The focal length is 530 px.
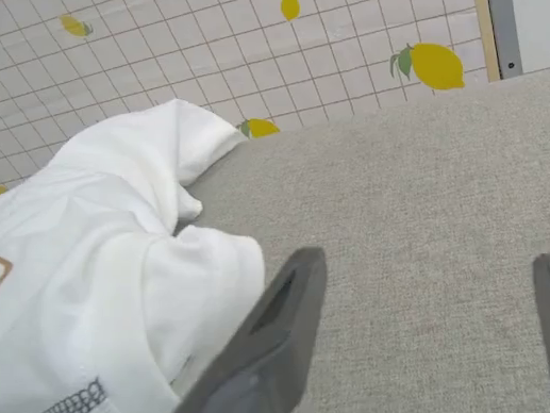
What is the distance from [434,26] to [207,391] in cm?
84.5

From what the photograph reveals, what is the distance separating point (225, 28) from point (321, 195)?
2.178 feet

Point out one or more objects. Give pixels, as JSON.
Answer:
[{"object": "garment", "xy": [37, 335]}]

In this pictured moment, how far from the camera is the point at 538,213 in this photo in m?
0.229

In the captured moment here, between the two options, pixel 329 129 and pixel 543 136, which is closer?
pixel 543 136

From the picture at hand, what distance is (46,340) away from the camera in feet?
0.658

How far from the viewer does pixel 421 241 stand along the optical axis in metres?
0.244

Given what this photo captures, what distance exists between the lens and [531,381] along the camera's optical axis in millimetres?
166

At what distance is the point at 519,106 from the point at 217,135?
0.218 m

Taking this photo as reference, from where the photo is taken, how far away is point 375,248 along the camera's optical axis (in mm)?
253

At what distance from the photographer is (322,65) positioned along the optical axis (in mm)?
901

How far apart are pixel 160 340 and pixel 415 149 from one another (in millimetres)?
194

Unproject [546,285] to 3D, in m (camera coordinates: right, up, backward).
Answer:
(0.051, -0.015, -0.092)

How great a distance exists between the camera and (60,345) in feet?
0.651

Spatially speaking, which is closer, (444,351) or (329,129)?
(444,351)

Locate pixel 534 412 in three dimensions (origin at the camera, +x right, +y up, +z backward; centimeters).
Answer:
(8.4, -6.8, -15.7)

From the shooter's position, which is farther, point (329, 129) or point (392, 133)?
point (329, 129)

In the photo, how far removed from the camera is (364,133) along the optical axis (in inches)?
14.53
